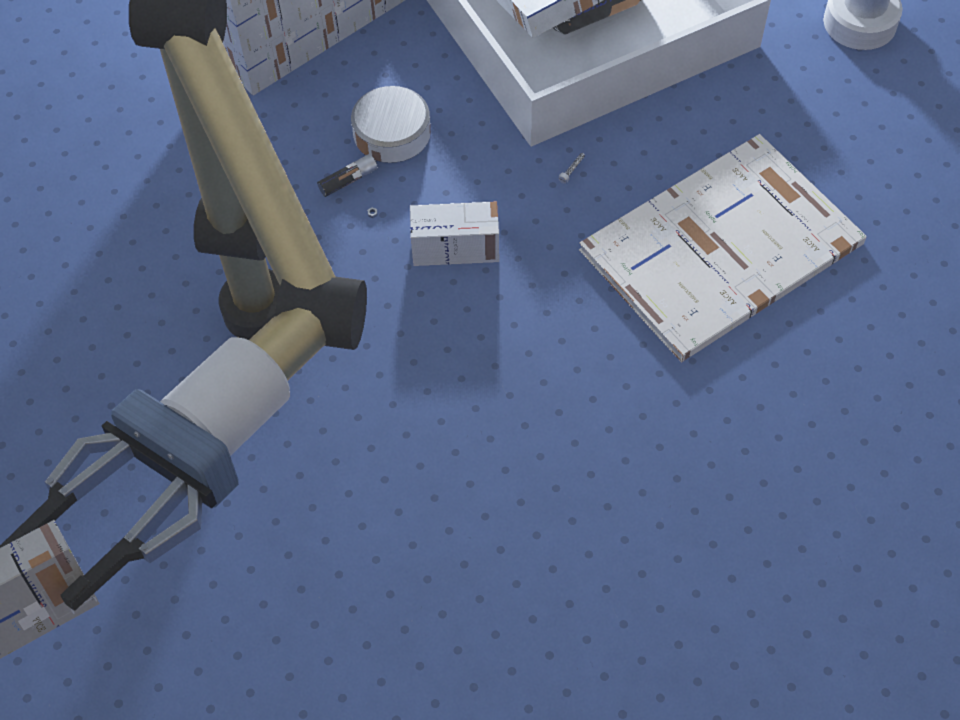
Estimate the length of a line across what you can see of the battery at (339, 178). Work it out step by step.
Real size ≈ 6.6 cm
Edge pixels: (320, 189), (374, 160)
Size in the image = sqrt((374 - 320)^2 + (189 - 160)^2) = 61 px
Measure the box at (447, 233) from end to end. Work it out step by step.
Real size ≈ 8.7 cm
Edge pixels: (411, 235), (498, 231)
Size in the image = sqrt((498 - 411)^2 + (235 - 231)^2) = 87 px
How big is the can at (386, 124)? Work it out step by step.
Real size ≈ 8.3 cm
Edge pixels: (352, 124), (429, 124)
Size in the image = 429 - 352 = 77 px
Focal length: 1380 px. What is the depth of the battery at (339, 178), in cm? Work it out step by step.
Distance from the camera = focal length * real size / size in the image = 1380 * 6.6 / 61 = 149.3 cm
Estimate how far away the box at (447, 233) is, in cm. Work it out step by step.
Distance from the camera = focal length * real size / size in the image = 1380 * 8.7 / 87 = 138.0 cm
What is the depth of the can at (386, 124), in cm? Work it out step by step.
Distance from the camera = focal length * real size / size in the image = 1380 * 8.3 / 77 = 148.8 cm
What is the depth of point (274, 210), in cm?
104.6
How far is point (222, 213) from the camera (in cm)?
122.7
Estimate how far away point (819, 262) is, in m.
1.409
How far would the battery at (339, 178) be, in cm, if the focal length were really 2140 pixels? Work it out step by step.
Distance from the camera = focal length * real size / size in the image = 2140 * 6.6 / 61 = 231.5 cm
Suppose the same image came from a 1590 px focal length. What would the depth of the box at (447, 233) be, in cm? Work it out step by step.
Distance from the camera = focal length * real size / size in the image = 1590 * 8.7 / 87 = 159.0 cm
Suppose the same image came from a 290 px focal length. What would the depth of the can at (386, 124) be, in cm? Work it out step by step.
Distance from the camera = focal length * real size / size in the image = 290 * 8.3 / 77 = 31.3 cm
